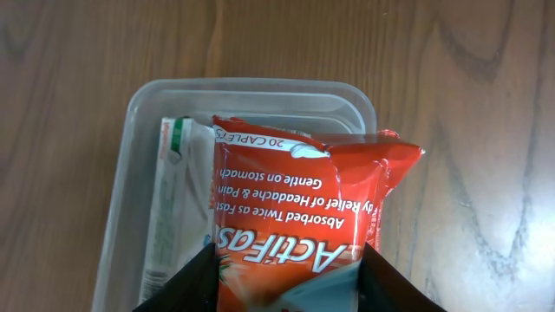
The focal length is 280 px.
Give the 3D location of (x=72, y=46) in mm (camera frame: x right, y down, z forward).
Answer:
(-230, -122, 309)

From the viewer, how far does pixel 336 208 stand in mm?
79

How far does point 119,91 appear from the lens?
0.285 metres

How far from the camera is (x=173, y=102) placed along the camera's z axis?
15.8 cm

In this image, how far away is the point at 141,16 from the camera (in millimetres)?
293

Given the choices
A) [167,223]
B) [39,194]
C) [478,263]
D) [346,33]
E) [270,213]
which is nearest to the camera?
[270,213]

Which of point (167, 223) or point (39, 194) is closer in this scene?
point (167, 223)

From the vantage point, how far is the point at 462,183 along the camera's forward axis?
0.660 feet

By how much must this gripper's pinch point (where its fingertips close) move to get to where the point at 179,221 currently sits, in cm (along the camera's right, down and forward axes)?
(-5.6, 0.3, 6.3)

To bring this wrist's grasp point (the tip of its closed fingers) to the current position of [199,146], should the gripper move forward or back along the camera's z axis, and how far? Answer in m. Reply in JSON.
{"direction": "forward", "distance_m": 0.064}

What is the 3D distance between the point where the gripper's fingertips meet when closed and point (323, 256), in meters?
0.022

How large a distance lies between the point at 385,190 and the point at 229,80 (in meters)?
0.202

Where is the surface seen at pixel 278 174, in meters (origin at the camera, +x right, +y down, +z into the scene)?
(0.000, 0.005, 0.080)

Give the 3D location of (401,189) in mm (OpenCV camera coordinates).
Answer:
(91, 24, 210)

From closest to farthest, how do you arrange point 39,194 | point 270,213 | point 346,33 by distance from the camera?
point 270,213 → point 346,33 → point 39,194

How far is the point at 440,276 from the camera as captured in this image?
19.6 cm

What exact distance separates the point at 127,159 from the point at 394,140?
0.449 ft

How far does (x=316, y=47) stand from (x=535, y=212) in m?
0.201

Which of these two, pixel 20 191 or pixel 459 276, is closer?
pixel 459 276

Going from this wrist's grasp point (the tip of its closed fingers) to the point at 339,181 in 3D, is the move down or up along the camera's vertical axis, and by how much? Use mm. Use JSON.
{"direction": "up", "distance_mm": 27}

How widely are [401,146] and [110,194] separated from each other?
0.895ft

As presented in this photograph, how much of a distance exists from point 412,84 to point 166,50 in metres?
0.230

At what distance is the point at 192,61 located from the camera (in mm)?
270

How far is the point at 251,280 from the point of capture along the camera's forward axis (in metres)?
0.080

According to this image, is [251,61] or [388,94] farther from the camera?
[251,61]

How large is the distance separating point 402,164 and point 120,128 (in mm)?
275

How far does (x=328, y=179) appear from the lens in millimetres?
80
